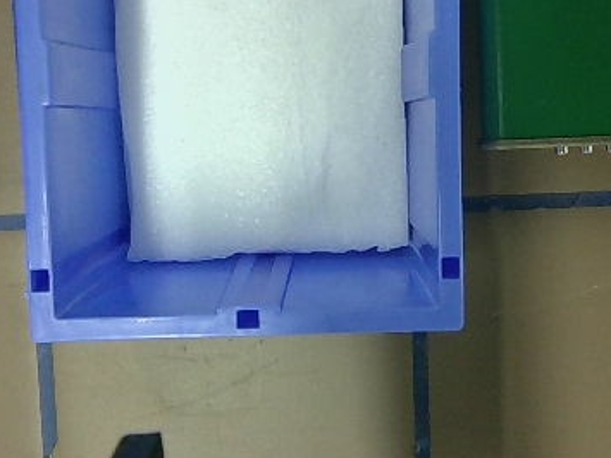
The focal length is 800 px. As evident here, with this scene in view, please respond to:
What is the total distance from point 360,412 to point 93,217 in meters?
0.218

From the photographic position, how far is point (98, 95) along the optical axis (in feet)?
1.437

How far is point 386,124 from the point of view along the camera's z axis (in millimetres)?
469

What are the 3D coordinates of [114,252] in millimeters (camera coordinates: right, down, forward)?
(-110, 13, 469)

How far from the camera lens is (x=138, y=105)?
46.8 centimetres

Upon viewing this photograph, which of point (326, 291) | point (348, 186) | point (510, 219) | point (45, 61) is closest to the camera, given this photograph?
point (45, 61)

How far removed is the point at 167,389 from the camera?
530 mm

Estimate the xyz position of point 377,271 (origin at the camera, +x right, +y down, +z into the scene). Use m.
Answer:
(0.041, 0.024, 0.454)

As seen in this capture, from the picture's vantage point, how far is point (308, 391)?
1.735 feet

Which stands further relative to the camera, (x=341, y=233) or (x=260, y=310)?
(x=341, y=233)

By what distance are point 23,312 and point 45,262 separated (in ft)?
0.538

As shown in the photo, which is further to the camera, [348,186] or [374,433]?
[374,433]

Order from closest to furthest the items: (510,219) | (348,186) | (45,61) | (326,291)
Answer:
(45,61) < (326,291) < (348,186) < (510,219)

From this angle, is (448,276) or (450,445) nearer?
(448,276)

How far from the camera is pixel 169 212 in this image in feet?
1.566

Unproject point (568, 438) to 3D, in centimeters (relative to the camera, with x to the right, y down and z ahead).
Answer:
(17.4, 13.7, 53.2)

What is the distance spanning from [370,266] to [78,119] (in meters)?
0.181

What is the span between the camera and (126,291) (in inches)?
16.90

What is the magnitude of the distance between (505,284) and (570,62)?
158 millimetres

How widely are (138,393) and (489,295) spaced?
0.236 m

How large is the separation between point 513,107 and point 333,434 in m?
0.245

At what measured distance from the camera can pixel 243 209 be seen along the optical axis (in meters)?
0.477

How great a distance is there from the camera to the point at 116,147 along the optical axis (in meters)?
0.471
